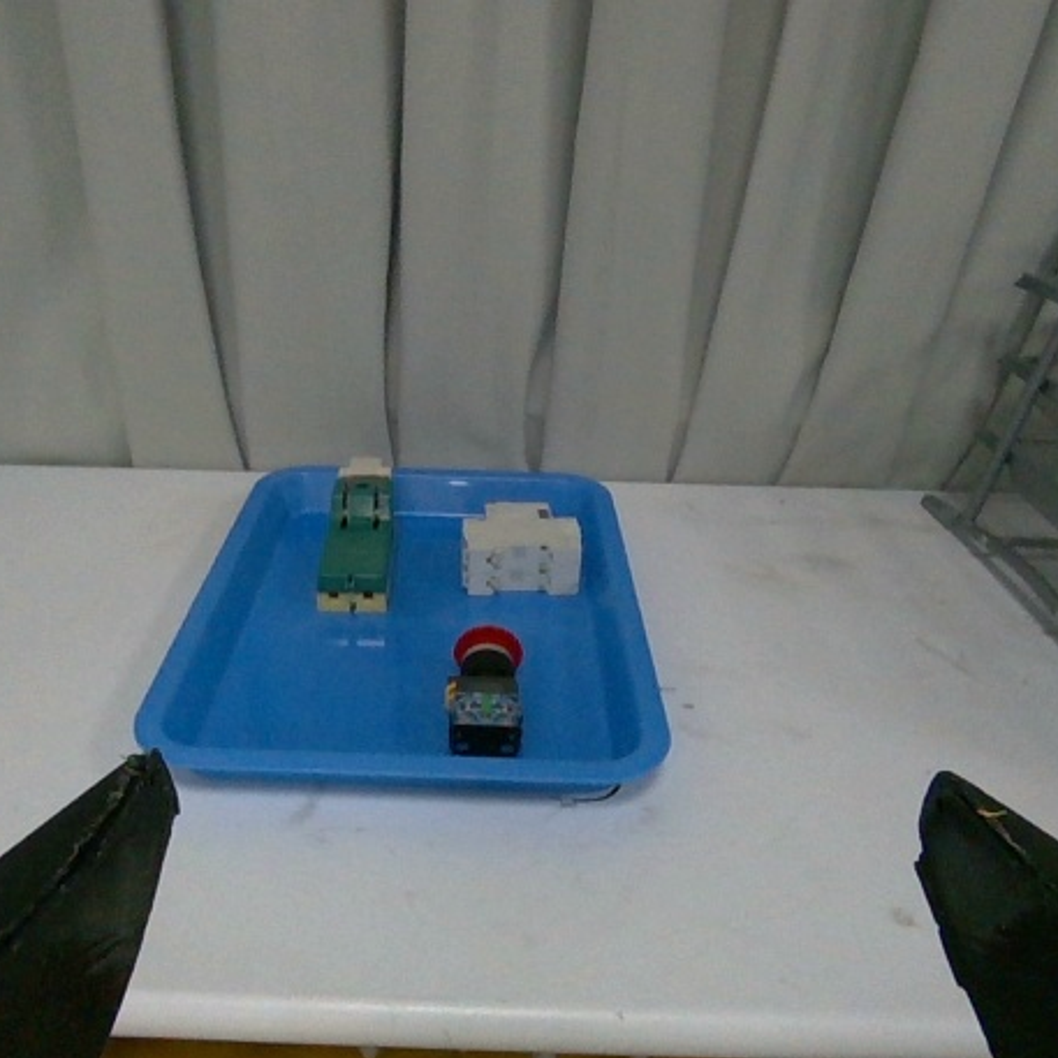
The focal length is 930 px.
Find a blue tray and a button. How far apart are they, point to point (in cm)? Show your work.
Blue tray: pixel (253, 698), depth ≈ 51.7 cm
Button: pixel (489, 691), depth ≈ 47.2 cm
Offset in the image plane ≈ 13.0 cm
Depth offset = 51.7 − 47.2 = 4.5 cm
Distance = √(offset in the image plane² + depth offset²) = √(13.0² + 4.5²) = 13.8 cm
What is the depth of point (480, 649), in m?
0.505
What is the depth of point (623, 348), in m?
0.680
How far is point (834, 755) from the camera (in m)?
0.486
